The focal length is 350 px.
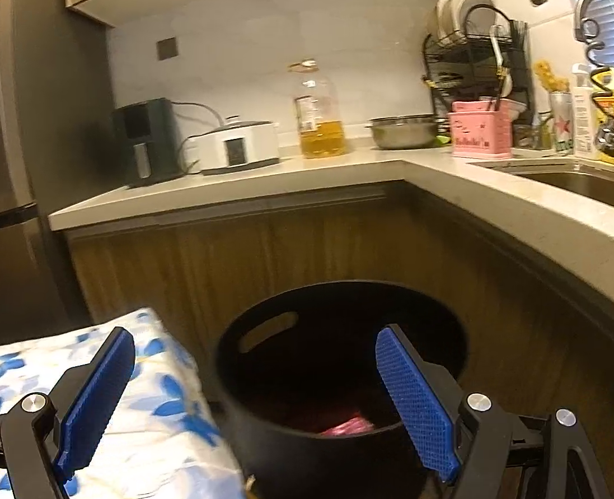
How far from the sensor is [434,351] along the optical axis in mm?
325

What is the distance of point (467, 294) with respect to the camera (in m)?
0.566

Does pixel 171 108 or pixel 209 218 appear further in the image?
pixel 171 108

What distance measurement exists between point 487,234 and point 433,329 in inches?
8.95

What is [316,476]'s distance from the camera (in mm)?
202

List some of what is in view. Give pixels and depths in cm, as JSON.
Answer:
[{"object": "black bin", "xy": [340, 437], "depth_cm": 18.5}]

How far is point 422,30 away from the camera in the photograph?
47.04 inches

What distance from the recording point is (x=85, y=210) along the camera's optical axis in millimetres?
805

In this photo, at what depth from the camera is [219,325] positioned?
94.3 centimetres

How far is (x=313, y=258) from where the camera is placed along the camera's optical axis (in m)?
0.888

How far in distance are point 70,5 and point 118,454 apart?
135.2 centimetres

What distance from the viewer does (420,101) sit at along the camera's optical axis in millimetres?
1298

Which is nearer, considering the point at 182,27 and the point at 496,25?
the point at 496,25

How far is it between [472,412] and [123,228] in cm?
94.4

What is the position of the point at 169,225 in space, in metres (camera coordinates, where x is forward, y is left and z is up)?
(0.846, 0.355, 0.061)

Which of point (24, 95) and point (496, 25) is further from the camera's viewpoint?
point (496, 25)

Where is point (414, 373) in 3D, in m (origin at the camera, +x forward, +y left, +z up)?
(0.090, -0.031, -0.034)

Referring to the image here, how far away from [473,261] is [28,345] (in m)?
0.772
